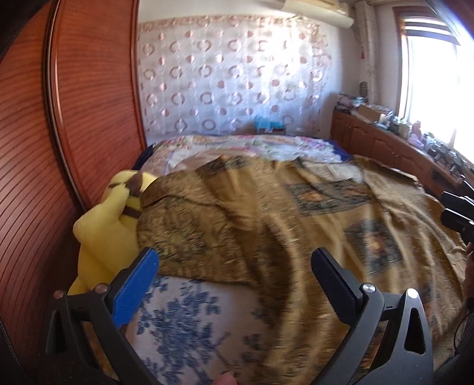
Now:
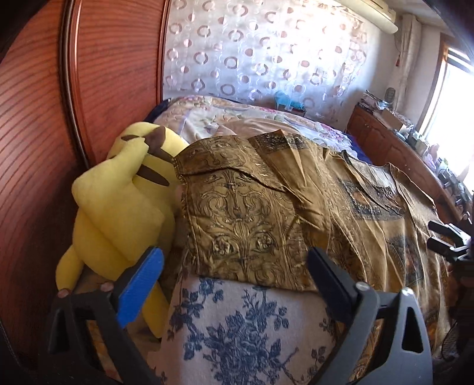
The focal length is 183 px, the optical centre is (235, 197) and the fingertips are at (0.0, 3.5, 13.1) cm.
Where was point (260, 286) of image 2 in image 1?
[196, 280]
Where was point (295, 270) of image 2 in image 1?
[226, 266]
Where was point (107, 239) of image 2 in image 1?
[102, 264]
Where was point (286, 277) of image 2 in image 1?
[217, 272]
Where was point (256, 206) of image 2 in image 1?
[188, 219]
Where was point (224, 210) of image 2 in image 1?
[163, 225]
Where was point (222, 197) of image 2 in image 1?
[162, 216]
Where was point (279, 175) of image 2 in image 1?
[215, 193]
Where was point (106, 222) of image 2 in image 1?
[99, 252]
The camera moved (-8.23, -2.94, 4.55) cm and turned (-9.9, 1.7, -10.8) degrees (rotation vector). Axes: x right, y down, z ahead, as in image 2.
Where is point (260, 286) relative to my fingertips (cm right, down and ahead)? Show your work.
Match in image 1: (196, 280)
Lens distortion: too large to triangulate
Estimated depth ≈ 14.2 cm
Right of the camera ≈ 2.2 cm
Down from the camera ≈ 7.7 cm
Offset = (right, down, depth) − fingertips = (2.2, 7.7, 14.2) − (0.0, 3.5, 13.1) = (2.2, 4.2, 1.1) cm
Between the fingers? no
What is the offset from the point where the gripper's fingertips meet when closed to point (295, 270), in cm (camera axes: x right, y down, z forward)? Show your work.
Match in image 1: (226, 266)
Lens distortion: too large to triangulate
Estimated depth ≈ 15.3 cm
Right of the camera ≈ 5.6 cm
Down from the camera ≈ 6.9 cm
Offset = (right, down, depth) − fingertips = (5.6, 6.9, 15.3) − (0.0, 3.5, 13.1) = (5.6, 3.4, 2.2) cm
Between the fingers? no
